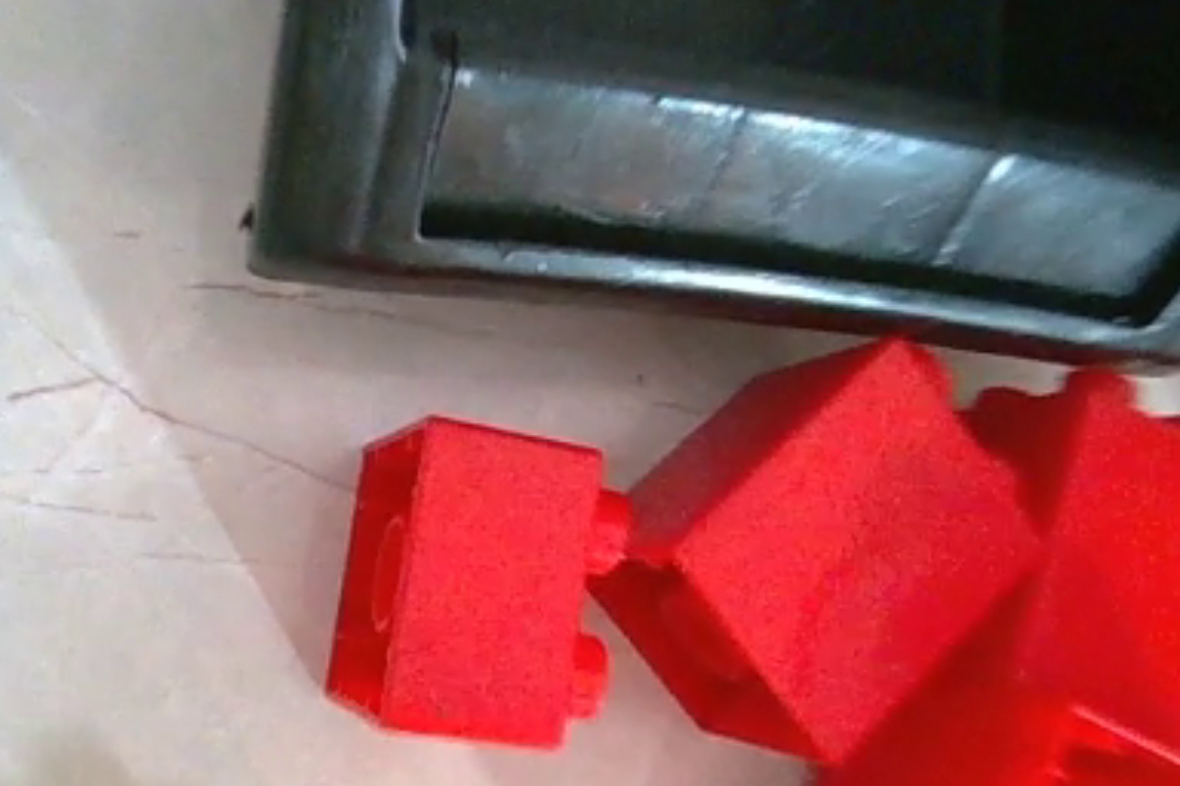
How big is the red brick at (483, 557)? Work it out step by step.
Real size ≈ 3.1 cm
Opposite edges: (455, 737), (503, 431)
Apparent size = √((503 − 455)² + (737 − 431)²) = 310 px
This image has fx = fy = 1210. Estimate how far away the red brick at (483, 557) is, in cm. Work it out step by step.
Distance from the camera = focal length × real size ÷ apparent size = 1210 × 3.1 ÷ 310 = 12.1 cm
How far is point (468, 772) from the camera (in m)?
0.151
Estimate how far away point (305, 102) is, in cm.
10.4
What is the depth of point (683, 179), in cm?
12.1
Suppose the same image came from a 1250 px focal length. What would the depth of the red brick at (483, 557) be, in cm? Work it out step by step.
Distance from the camera = focal length × real size ÷ apparent size = 1250 × 3.1 ÷ 310 = 12.5 cm
